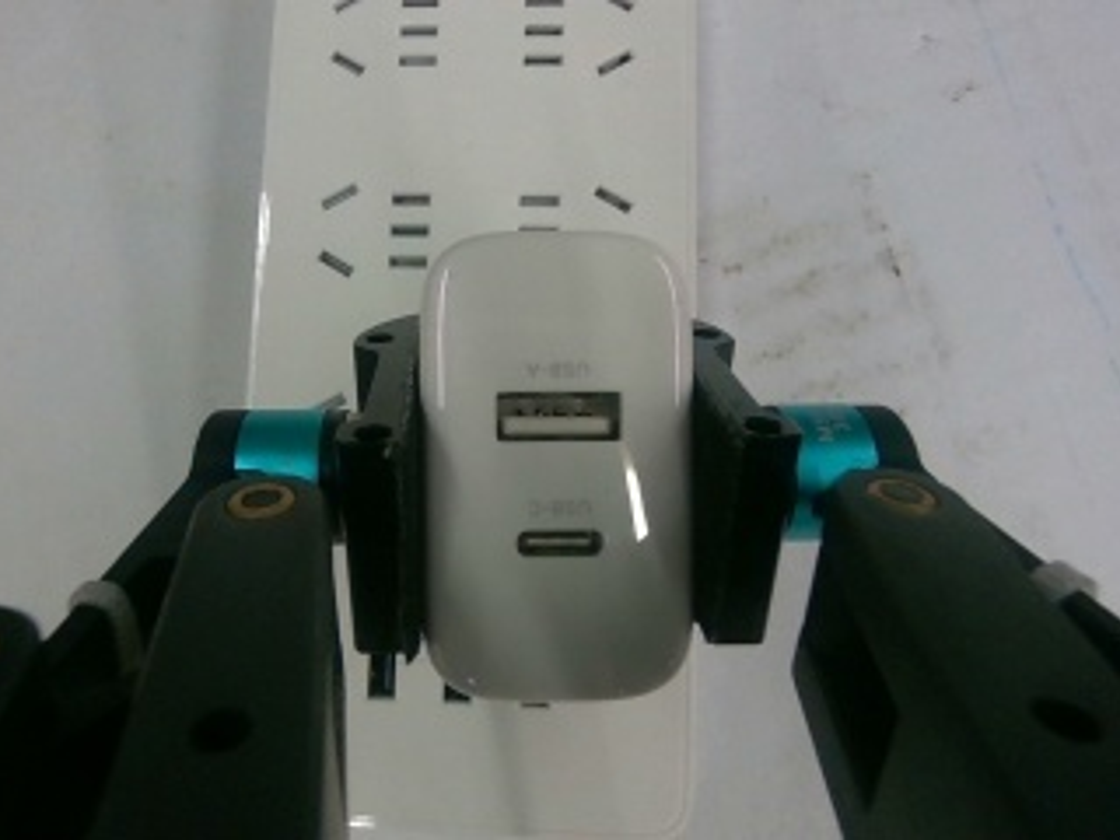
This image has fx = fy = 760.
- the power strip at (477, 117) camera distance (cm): 15
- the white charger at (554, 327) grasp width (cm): 3
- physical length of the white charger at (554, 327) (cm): 6
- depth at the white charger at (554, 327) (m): 0.09
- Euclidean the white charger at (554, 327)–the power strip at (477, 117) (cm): 8
